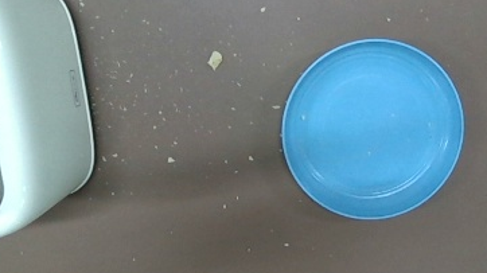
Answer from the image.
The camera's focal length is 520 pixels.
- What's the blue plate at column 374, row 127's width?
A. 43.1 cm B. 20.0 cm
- B. 20.0 cm
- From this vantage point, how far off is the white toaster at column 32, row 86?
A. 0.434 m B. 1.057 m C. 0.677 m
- A. 0.434 m
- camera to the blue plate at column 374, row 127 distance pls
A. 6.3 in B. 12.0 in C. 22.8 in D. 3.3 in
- C. 22.8 in
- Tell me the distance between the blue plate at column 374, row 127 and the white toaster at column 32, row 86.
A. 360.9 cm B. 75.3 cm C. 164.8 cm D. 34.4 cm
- D. 34.4 cm
